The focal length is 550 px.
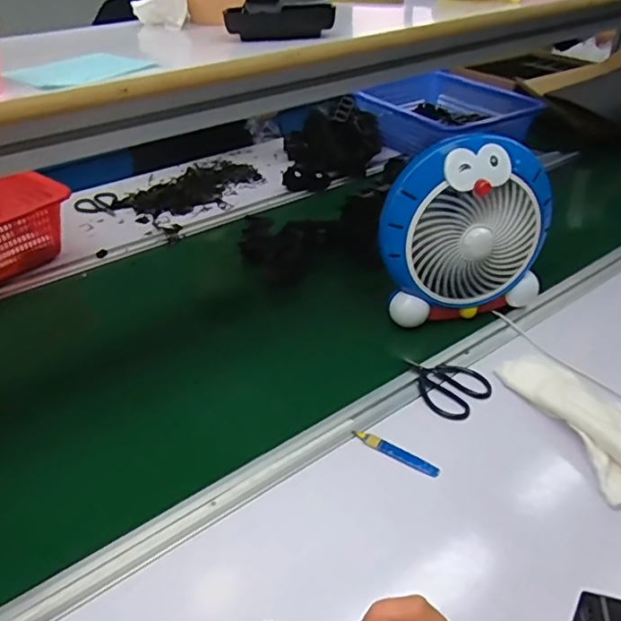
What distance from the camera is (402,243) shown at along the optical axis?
0.693m

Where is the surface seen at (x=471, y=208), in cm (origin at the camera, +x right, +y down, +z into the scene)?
(20.0, -12.7, 67.5)

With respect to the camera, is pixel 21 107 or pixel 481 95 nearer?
pixel 21 107

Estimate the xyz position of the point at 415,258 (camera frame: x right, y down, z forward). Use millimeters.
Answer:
(135, -67, 704)

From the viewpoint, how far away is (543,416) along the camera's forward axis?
2.039 ft

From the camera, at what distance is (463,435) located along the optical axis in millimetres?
607

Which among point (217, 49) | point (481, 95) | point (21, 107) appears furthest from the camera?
point (481, 95)

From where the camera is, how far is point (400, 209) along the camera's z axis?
2.239 ft

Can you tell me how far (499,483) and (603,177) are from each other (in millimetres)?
975

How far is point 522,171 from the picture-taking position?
716 mm

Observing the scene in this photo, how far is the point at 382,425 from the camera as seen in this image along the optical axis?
61.7 cm

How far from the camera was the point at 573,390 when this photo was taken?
618 millimetres

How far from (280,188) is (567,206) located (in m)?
0.717

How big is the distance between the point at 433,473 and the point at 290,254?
0.423 metres

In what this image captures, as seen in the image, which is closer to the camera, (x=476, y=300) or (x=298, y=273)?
(x=476, y=300)

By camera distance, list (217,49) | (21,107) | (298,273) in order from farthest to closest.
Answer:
(298,273) > (217,49) > (21,107)

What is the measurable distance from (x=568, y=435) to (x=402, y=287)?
0.267 meters

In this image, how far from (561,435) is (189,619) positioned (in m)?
0.589

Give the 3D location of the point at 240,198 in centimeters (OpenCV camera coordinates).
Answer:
(-14.2, -22.9, 110.5)

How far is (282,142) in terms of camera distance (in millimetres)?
1286

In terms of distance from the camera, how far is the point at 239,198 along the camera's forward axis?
110.5 cm

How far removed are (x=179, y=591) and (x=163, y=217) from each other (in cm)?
64.3

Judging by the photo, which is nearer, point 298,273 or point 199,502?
point 199,502
